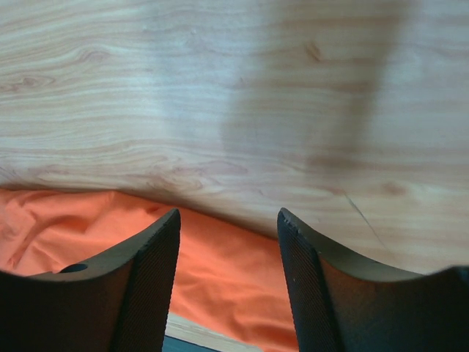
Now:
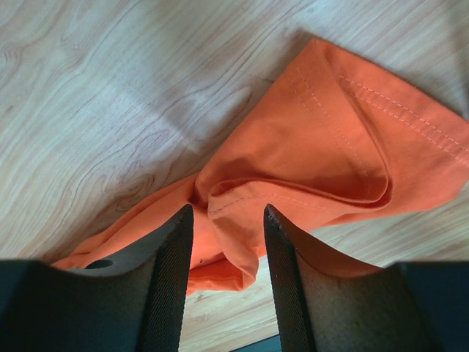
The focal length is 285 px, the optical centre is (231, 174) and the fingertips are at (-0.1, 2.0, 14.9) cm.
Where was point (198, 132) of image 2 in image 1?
[268, 189]
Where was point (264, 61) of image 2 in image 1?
[360, 189]
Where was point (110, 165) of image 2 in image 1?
[177, 156]
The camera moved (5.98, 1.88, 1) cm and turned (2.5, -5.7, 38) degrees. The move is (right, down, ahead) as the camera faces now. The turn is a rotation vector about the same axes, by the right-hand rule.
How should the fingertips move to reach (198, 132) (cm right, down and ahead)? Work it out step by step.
Same point in image 1: (268, 189)
Lens distortion: small
Without the rotation = (268, 189) rotated by (-2.5, 5.7, -38) degrees = (301, 165)
Disparity in x = 301 − 198 = 103 px
Pixels from centre = 301 − 231 = 70 px
Depth = (focal length × move right − pixels from centre × move ahead) / disparity = (285 × 5.98 − 70 × 1) / 103 = (1704.3 − 70) / 103 = 1634.3 / 103 = 15.9 cm
Right of the camera = (x − centre x) × depth / focal length = (198 − 231) × 15.9 / 285 = -1.8 cm
Down from the camera = (y − centre y) × depth / focal length = (132 − 174) × 15.9 / 285 = -2.3 cm
From the fingertips = (right, down, depth) − fingertips = (-1.8, -2.3, 15.9) − (-0.1, 2.0, 14.9) = (-1.7, -4.3, 1.0) cm
Between the fingers? no
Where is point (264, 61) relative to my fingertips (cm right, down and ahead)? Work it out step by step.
Same point in image 1: (360, 189)
Lens distortion: small
Without the rotation = (360, 189) rotated by (-2.5, 5.7, -38) degrees = (378, 106)
Disparity in x = 378 − 264 = 114 px
Pixels from centre = 378 − 231 = 147 px
Depth = (focal length × move right − pixels from centre × move ahead) / disparity = (285 × 5.98 − 147 × 1) / 114 = (1704.3 − 147) / 114 = 1557.3 / 114 = 13.7 cm
Right of the camera = (x − centre x) × depth / focal length = (264 − 231) × 13.7 / 285 = 1.6 cm
Down from the camera = (y − centre y) × depth / focal length = (61 − 174) × 13.7 / 285 = -5.4 cm
From the fingertips = (right, down, depth) − fingertips = (1.6, -5.4, 13.7) − (-0.1, 2.0, 14.9) = (1.7, -7.4, -1.2) cm
Between the fingers? no
